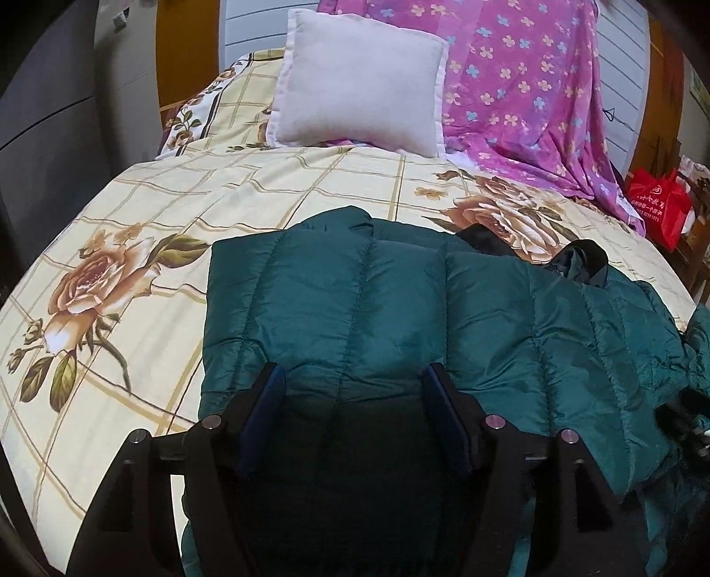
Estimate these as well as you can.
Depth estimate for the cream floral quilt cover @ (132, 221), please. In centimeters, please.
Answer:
27.3 centimeters
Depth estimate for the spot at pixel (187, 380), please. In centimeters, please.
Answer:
14.0 centimeters
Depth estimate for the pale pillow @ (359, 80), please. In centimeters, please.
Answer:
44.3 centimeters
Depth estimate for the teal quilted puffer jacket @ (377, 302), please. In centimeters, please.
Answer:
12.4 centimeters
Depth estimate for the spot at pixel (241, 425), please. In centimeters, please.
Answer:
7.1 centimeters
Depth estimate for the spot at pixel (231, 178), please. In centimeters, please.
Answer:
34.8 centimeters
